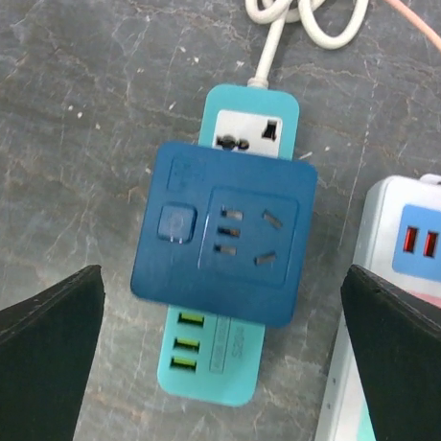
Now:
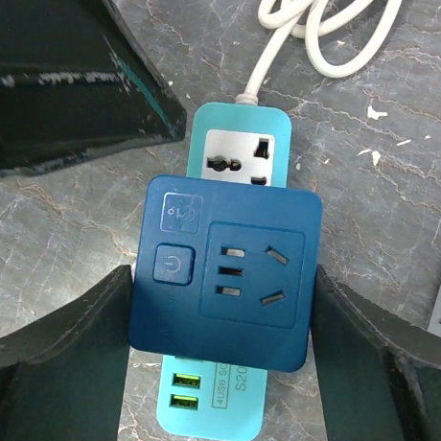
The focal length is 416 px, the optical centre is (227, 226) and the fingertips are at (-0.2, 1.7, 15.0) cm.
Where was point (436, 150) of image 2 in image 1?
[336, 160]
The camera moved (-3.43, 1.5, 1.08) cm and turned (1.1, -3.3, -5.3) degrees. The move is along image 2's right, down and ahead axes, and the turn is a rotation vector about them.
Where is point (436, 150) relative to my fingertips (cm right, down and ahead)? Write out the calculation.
Same point in image 1: (336, 160)
Lens distortion: small
Corrected for the turn = (336, 160) rotated by (-1.1, 3.3, 5.3) degrees = (367, 179)
Disparity in x = 367 − 436 = -69 px
Pixels from centre = 367 − 227 = 140 px
Depth = (focal length × move right − pixels from centre × move ahead) / disparity = (416 × (-3.43) − 140 × 1.08) / (-69) = (-1426.88 − 151.2) / (-69) = -1578.08 / (-69) = 22.9 cm
Right of the camera ≈ 11.6 cm
Down from the camera ≈ -4.3 cm
Offset = (right, down, depth) − fingertips = (11.6, -4.3, 22.9) − (-0.2, 1.7, 15.0) = (11.8, -6.0, 7.9) cm
Would closing now pinch that exact spot? no
